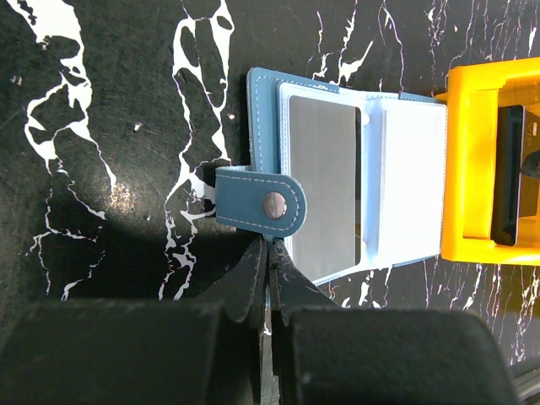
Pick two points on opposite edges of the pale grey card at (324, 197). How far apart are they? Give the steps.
Actual size ≈ 8.4 cm
Edges: (324, 101), (324, 276)
Size in the image = 276 - 101 = 175 px
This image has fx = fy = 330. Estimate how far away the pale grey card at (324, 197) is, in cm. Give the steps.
Distance = focal length · actual size / size in the image = 330 · 8.4 / 175 = 15.8 cm
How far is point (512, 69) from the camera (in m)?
0.187
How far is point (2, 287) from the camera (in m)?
0.098
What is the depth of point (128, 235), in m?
0.119
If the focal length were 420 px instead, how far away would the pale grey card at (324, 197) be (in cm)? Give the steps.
Distance = focal length · actual size / size in the image = 420 · 8.4 / 175 = 20.2 cm
